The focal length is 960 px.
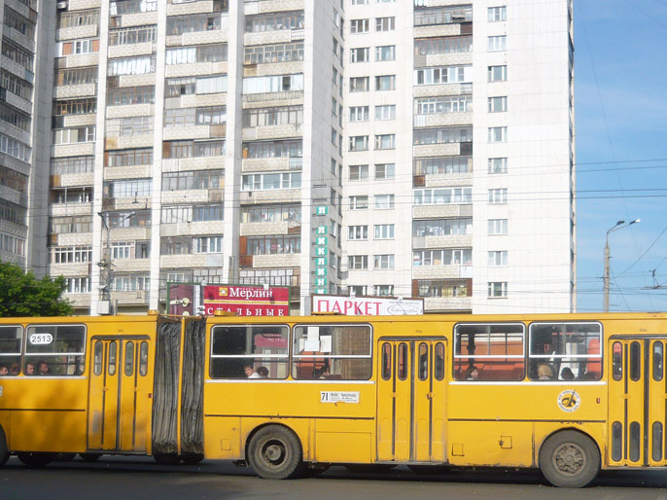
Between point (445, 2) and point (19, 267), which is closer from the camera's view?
point (19, 267)

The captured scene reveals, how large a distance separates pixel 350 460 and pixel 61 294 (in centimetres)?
5295

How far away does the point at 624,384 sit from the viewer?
1683 centimetres

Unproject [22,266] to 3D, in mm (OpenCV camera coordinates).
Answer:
(-22458, 1153, 68911)

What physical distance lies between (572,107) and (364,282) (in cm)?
2056

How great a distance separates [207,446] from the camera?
18.6 m

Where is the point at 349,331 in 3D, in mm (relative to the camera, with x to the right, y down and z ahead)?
(305, 1548, 18295)

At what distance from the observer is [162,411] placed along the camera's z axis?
18870 millimetres

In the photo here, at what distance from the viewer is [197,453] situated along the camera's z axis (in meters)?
19.0

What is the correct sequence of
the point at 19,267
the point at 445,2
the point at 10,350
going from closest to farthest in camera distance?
the point at 10,350
the point at 19,267
the point at 445,2

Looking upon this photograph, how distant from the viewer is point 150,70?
69.7 metres

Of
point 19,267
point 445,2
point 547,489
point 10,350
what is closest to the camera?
point 547,489

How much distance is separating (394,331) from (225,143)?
50.6 meters

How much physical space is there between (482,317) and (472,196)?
173ft

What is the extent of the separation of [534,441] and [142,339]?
7963mm

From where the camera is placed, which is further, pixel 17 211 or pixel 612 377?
pixel 17 211

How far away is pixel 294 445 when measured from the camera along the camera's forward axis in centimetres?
1813

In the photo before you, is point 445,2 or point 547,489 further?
point 445,2

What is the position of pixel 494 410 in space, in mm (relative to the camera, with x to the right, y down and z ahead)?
(2882, 2884, 17220)

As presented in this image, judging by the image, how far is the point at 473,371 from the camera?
57.5 ft

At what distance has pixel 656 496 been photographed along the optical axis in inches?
627

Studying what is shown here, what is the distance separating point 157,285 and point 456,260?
21.4 metres

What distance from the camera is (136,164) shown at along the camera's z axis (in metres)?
69.3
